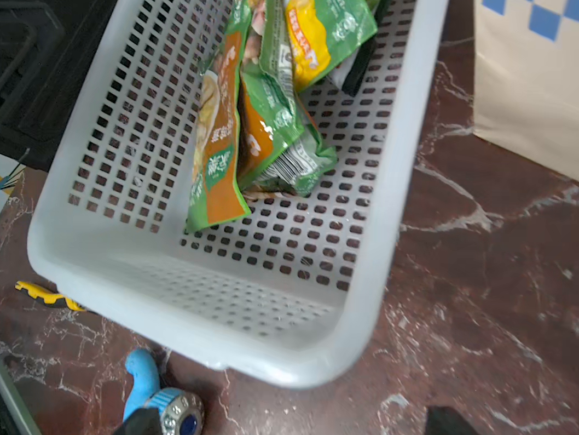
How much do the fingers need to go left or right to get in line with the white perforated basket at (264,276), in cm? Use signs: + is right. -2.2
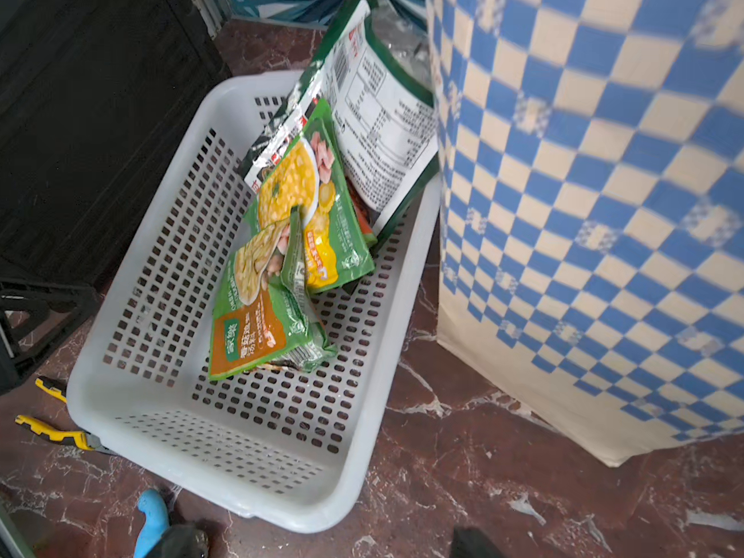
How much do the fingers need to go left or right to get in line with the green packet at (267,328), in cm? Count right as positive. -4.8
